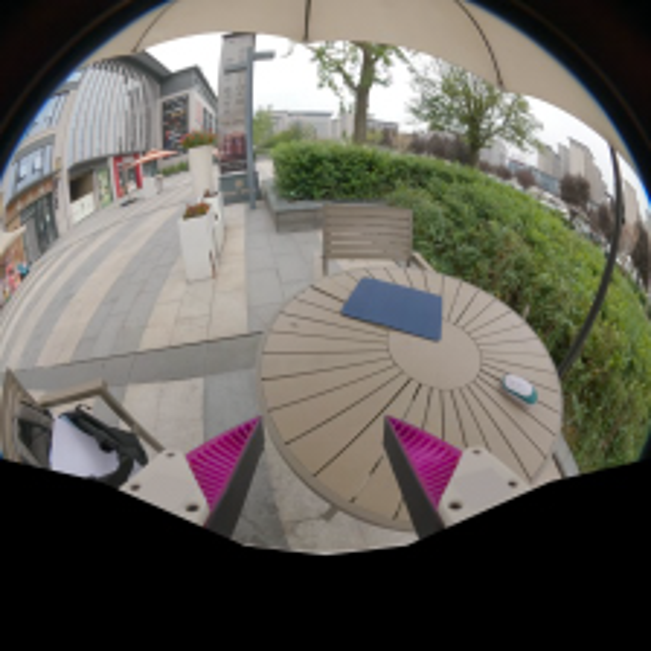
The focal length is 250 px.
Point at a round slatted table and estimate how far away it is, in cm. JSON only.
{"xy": [350, 393], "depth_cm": 45.4}
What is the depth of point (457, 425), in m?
0.39
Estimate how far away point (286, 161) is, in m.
2.88
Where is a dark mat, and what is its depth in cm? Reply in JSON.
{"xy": [393, 306], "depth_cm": 66.6}
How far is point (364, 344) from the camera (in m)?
0.56
